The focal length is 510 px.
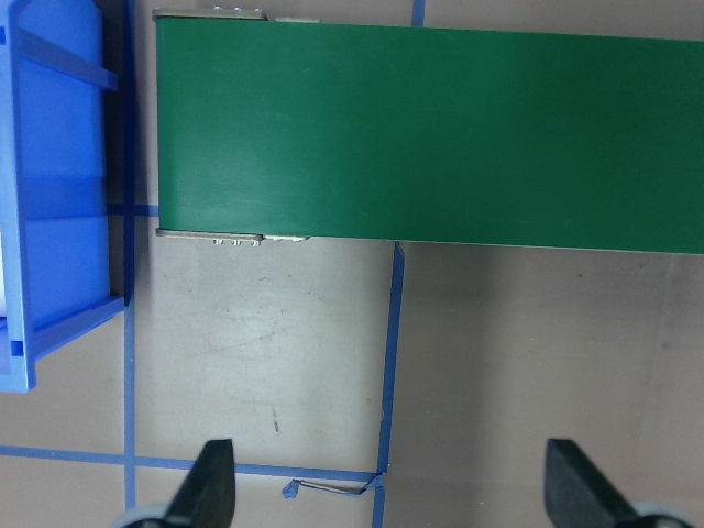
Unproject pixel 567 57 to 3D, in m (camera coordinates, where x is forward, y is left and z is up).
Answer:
(0.360, -0.150, 0.147)

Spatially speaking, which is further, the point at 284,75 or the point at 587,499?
the point at 284,75

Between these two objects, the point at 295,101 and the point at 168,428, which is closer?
the point at 295,101

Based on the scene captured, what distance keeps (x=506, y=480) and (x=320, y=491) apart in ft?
0.581

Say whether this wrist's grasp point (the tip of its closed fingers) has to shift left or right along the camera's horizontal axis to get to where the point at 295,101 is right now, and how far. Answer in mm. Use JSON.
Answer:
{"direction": "left", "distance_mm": 55}

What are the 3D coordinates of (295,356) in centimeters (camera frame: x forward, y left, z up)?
(46.9, 5.5, -8.3)

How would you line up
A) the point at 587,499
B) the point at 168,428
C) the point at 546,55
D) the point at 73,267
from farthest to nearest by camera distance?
the point at 168,428, the point at 73,267, the point at 546,55, the point at 587,499

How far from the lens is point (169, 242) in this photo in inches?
17.87

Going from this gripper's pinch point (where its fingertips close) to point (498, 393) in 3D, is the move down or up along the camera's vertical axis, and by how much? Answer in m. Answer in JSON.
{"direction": "down", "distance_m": 0.060}

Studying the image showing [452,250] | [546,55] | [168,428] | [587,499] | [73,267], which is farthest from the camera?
[168,428]

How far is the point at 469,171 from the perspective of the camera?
372 millimetres

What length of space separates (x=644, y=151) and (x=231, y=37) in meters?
0.307

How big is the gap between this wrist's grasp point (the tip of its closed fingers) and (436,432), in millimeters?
338

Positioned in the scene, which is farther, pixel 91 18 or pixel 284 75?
pixel 91 18

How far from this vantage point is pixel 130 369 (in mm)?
473

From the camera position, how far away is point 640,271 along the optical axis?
452 millimetres

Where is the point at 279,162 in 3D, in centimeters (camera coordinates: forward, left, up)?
(37.3, 5.5, 7.6)

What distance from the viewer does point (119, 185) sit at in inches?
17.58

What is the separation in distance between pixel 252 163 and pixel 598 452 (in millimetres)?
408

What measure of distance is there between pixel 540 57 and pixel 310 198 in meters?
0.191

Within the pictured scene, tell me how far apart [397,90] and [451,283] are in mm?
177

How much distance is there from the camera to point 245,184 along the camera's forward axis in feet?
1.231

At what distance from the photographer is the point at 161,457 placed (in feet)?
1.593

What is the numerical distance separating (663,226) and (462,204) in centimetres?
15.0

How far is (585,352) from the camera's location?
464mm

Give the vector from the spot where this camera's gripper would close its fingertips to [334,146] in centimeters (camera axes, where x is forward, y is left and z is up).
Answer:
(21.1, 2.7, 14.4)

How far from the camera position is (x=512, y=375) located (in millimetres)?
468
